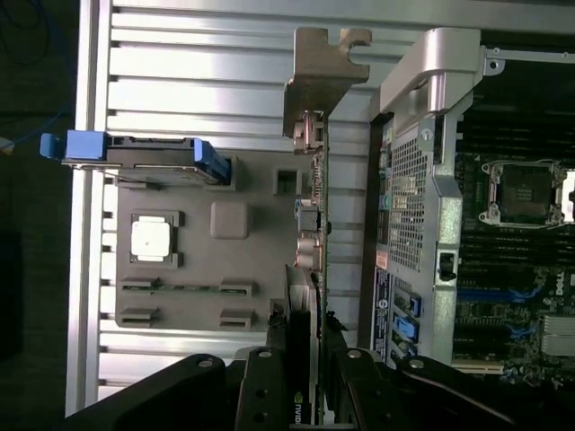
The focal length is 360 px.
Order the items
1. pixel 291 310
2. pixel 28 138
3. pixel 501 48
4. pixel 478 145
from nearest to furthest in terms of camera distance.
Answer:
pixel 291 310
pixel 501 48
pixel 478 145
pixel 28 138

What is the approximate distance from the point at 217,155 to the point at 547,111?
1.196 feet

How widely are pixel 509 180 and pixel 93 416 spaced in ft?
1.46

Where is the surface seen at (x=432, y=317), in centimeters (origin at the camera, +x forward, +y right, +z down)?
(25.0, 10.4, 7.0)

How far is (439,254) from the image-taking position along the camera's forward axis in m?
0.25

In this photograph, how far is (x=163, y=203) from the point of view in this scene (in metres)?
0.41

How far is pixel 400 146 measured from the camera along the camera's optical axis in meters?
0.34

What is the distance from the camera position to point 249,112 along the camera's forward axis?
413mm

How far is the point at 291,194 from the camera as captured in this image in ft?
1.33

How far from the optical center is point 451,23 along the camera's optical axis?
40.9cm

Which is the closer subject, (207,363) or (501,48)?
(207,363)

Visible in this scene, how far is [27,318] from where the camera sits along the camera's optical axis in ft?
4.10

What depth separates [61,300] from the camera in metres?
1.25

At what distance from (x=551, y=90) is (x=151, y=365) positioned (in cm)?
50.5

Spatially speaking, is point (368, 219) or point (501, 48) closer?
point (501, 48)

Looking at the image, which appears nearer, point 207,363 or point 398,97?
point 207,363

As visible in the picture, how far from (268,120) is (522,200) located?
0.30m

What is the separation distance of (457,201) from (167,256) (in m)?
0.30

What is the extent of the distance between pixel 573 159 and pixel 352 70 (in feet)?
1.37

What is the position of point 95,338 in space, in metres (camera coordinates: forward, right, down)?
(0.414, -0.226, 0.140)

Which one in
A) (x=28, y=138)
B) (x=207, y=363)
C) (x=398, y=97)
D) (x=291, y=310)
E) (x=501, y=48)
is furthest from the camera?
(x=28, y=138)

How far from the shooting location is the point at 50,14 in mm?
1257

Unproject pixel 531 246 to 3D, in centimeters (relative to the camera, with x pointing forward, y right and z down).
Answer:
(39.9, 27.9, 3.1)
